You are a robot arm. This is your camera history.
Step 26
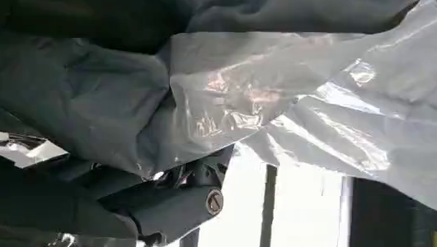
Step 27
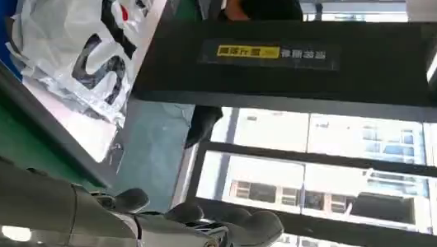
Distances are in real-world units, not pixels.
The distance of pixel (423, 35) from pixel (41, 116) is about 0.441 m.
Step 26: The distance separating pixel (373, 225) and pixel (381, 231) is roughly 0.006 m.
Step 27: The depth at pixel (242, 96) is 0.464 m.
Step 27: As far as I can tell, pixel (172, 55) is 0.502 m from the camera.
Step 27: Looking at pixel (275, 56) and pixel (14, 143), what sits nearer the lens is pixel (14, 143).
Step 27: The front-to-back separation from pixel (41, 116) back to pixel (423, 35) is 0.156 m.
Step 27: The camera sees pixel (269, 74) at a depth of 0.465 m.
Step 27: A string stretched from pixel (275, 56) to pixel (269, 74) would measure 0.029 m.
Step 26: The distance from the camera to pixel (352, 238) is 0.277 m.
